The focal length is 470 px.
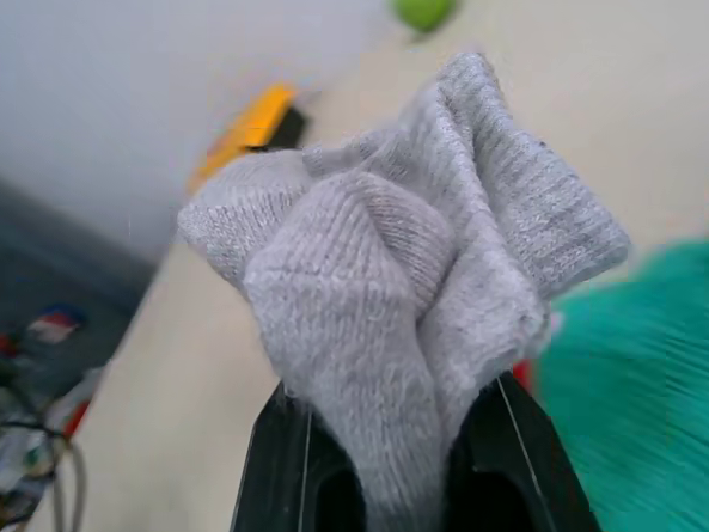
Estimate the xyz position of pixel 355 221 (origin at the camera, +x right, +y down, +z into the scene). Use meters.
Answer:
(0.000, -0.006, 0.063)

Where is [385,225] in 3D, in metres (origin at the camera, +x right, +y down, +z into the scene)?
(0.005, -0.006, 0.069)

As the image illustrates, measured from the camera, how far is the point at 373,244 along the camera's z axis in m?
0.062

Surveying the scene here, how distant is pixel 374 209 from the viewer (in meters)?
0.069

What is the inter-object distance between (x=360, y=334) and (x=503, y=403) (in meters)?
0.023

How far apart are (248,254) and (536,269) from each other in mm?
44

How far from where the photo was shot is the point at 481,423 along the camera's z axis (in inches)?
2.39

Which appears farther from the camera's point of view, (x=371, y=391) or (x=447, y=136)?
(x=447, y=136)

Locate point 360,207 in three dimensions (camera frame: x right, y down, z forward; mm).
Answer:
(1, -8, 66)

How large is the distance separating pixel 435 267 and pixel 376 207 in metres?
0.012

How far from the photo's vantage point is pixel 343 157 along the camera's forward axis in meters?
0.103

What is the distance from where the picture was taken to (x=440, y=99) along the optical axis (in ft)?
0.279

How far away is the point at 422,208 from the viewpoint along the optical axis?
7.2cm

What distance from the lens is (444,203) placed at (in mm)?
78

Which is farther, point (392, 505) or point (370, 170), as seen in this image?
point (370, 170)

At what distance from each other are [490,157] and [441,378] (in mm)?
41

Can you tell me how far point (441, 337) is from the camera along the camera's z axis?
0.209 feet

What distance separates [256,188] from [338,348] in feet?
0.109

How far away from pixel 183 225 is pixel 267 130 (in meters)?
0.627

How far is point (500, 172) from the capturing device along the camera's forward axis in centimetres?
8.0

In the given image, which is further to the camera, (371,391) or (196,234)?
(196,234)
